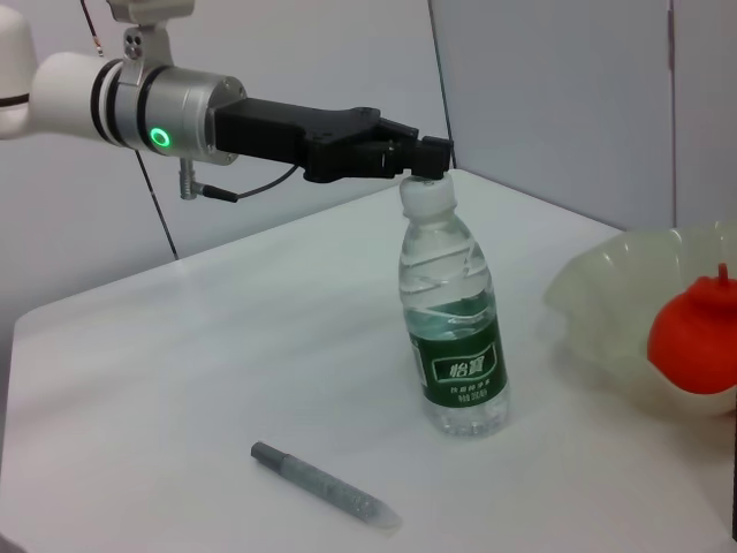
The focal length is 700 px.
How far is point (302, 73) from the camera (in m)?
0.859
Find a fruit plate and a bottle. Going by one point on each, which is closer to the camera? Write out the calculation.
Fruit plate: at (599, 300), depth ≈ 53.7 cm
Bottle: at (455, 334), depth ≈ 43.3 cm
Compare the depths: 43.3 < 53.7
Answer: bottle
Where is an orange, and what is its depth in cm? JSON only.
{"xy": [697, 334], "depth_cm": 44.1}
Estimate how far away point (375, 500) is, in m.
0.423
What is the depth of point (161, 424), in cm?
55.3
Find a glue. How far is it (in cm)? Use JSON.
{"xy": [328, 490], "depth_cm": 43.7}
